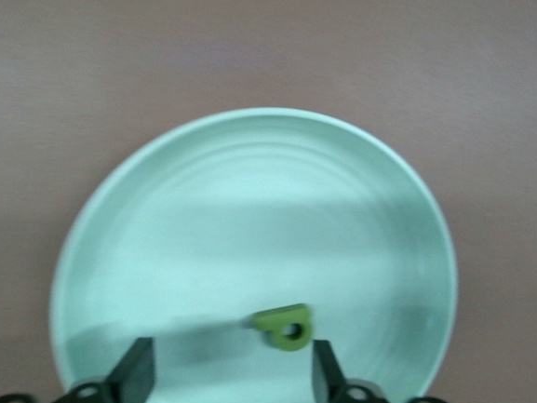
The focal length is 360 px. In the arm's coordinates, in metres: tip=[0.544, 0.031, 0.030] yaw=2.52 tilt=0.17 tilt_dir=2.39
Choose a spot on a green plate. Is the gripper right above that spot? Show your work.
Green plate: at (249, 211)
Where the gripper would land: (229, 328)
Gap right in the image ≈ 0.012 m
Gap up in the image ≈ 0.063 m
Image right, in the arm's axes = (cos(yaw), sin(yaw)) = (cos(2.52), sin(2.52)) = (-0.813, 0.582)
Image up, in the arm's axes = (-sin(yaw), cos(yaw)) = (-0.582, -0.813)
Move = gap right × image right + gap up × image up = 0.012 × (-0.813, 0.582) + 0.063 × (-0.582, -0.813) = (-0.046, -0.044) m
Target = tip + move = (0.544, 0.031) + (-0.046, -0.044) = (0.498, -0.013) m
Length of the move = √((-0.046)² + (-0.044)²) = 0.064 m
Lined up (within 0.02 m)? 0.064 ≥ 0.02, so no
